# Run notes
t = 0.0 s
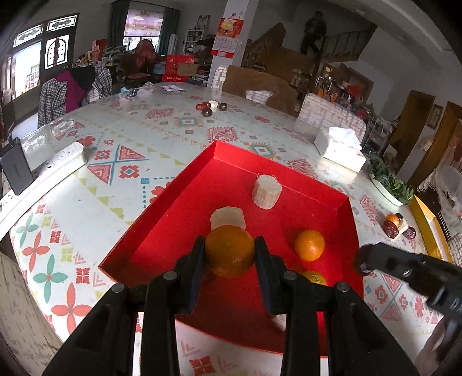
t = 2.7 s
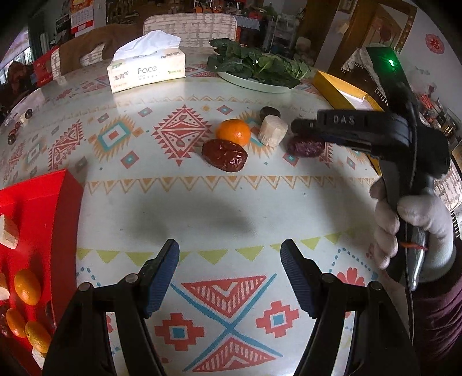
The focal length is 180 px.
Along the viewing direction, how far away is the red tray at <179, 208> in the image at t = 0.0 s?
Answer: 19.7 centimetres
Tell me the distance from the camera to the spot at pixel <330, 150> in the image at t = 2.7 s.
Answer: 22.8 centimetres
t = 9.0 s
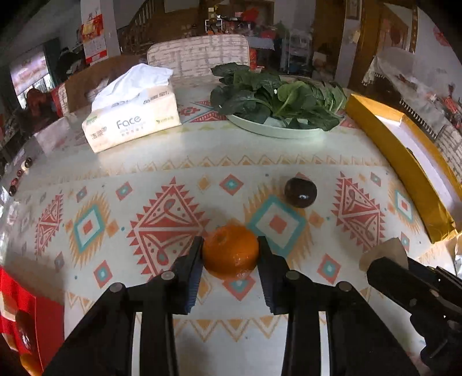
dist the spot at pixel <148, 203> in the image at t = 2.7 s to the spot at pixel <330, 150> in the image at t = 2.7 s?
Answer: 24.7 centimetres
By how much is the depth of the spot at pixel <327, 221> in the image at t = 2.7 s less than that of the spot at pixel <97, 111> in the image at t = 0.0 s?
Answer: 19.4 centimetres
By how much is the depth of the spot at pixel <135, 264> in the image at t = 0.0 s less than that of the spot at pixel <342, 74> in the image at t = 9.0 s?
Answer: 170.7 centimetres
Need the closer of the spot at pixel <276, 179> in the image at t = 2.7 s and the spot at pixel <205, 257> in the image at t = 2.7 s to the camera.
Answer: the spot at pixel <205, 257> in the image at t = 2.7 s
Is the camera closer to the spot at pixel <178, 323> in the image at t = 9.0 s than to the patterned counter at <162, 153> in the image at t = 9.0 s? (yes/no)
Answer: yes
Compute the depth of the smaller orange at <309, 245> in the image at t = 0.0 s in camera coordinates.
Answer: 16.5 centimetres
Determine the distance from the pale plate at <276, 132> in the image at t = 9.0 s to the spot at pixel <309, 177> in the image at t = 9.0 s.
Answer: 6.6 centimetres
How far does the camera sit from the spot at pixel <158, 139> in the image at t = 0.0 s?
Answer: 30.2 centimetres
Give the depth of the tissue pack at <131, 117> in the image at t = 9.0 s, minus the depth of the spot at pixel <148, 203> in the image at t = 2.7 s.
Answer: 4.0 centimetres
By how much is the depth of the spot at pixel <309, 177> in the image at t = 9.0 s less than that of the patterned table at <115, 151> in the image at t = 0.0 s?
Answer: 8.2 centimetres
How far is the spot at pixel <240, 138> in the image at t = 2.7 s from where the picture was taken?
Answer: 17.1 centimetres
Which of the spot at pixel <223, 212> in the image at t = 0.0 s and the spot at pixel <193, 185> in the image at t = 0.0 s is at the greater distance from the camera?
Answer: the spot at pixel <193, 185> in the image at t = 0.0 s
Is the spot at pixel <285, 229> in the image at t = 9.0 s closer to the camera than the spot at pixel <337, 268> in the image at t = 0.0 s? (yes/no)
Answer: yes
